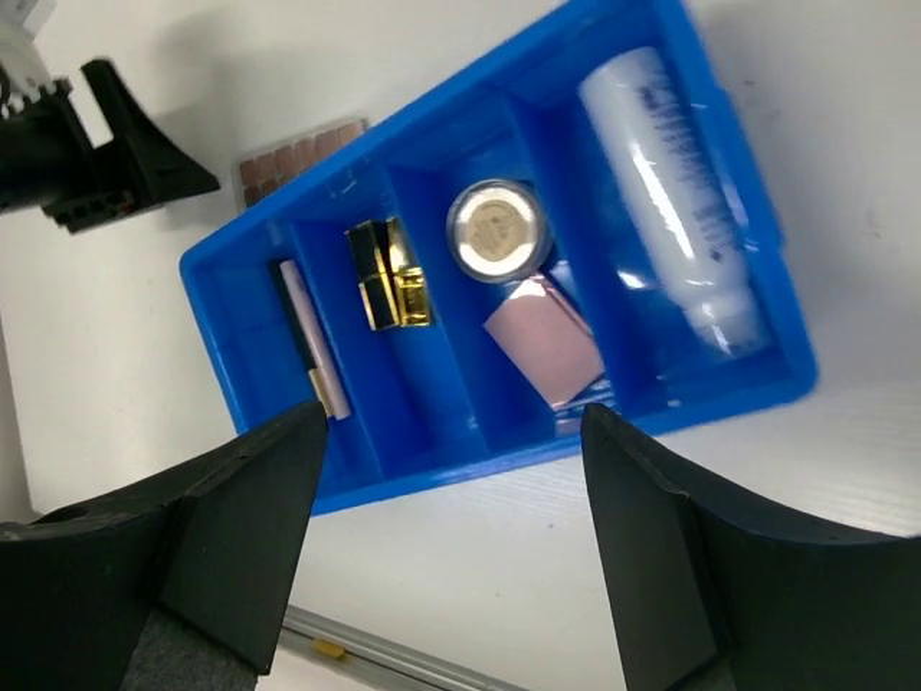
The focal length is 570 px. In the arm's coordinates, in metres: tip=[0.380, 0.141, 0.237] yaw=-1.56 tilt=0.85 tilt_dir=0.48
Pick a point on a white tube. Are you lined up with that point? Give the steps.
White tube: at (672, 197)
Going straight down, the gripper lands at: (616, 336)
Error right in the image: about 0.027 m
Error up in the image: about 0.071 m
Image right, in the arm's axes = (cos(yaw), sin(yaw)) = (cos(-1.56), sin(-1.56)) = (0.011, -1.000)
Image up, in the arm's axes = (-sin(yaw), cos(yaw)) = (1.000, 0.011)
Move = error right * image right + error up * image up = 0.027 * (0.011, -1.000) + 0.071 * (1.000, 0.011) = (0.071, -0.026) m
Goal = tip + move = (0.380, 0.141) + (0.071, -0.026) = (0.451, 0.115) m
Distance to move = sqrt(0.071^2 + (-0.026)^2) = 0.076 m
Lined up (within 0.02 m)? 0.076 >= 0.02, so no
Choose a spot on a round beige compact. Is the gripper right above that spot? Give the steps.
Round beige compact: at (500, 244)
Going straight down, the gripper lands at: (616, 336)
Error right in the image: about -0.072 m
Error up in the image: about 0.050 m
Image right, in the arm's axes = (cos(yaw), sin(yaw)) = (cos(-1.56), sin(-1.56)) = (0.011, -1.000)
Image up, in the arm's axes = (-sin(yaw), cos(yaw)) = (1.000, 0.011)
Move = error right * image right + error up * image up = -0.072 * (0.011, -1.000) + 0.050 * (1.000, 0.011) = (0.049, 0.073) m
Goal = tip + move = (0.380, 0.141) + (0.049, 0.073) = (0.429, 0.214) m
Distance to move = sqrt(0.049^2 + 0.073^2) = 0.088 m
Lined up (within 0.02 m)? 0.088 >= 0.02, so no
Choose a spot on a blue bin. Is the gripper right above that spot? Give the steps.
Blue bin: at (446, 411)
Going straight down, the gripper lands at: (616, 336)
Error right in the image: about -0.127 m
Error up in the image: about -0.065 m
Image right, in the arm's axes = (cos(yaw), sin(yaw)) = (cos(-1.56), sin(-1.56)) = (0.011, -1.000)
Image up, in the arm's axes = (-sin(yaw), cos(yaw)) = (1.000, 0.011)
Move = error right * image right + error up * image up = -0.127 * (0.011, -1.000) + (-0.065) * (1.000, 0.011) = (-0.066, 0.126) m
Goal = tip + move = (0.380, 0.141) + (-0.066, 0.126) = (0.314, 0.267) m
Distance to move = sqrt((-0.066)^2 + 0.126^2) = 0.142 m
Lined up (within 0.02 m)? 0.142 >= 0.02, so no
